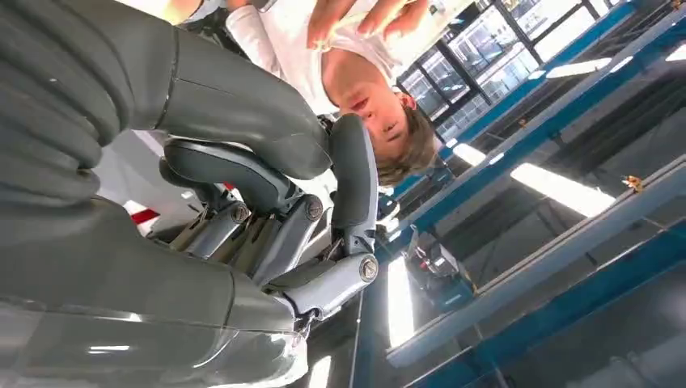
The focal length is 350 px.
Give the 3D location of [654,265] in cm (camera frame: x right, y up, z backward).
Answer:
(161.5, -35.8, -179.9)

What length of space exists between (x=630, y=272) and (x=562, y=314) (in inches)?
16.06

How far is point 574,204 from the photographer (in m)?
2.438

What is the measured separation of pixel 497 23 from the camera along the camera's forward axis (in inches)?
206.69

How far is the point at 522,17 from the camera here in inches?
203.91

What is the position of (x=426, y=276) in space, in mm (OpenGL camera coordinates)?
(551, -528, -2328)

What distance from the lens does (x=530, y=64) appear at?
5.355m

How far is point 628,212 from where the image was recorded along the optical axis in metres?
2.036

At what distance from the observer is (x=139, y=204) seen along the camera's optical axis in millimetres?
1363

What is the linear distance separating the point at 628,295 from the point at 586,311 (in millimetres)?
218

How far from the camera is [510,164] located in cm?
393.4

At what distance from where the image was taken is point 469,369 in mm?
2099

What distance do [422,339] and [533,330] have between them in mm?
735

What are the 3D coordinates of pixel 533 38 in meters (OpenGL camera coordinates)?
(2.864, 2.398, -5.238)

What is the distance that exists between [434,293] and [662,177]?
1.465 m

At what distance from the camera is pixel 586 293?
6.215 feet

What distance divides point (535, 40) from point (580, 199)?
389.7 cm
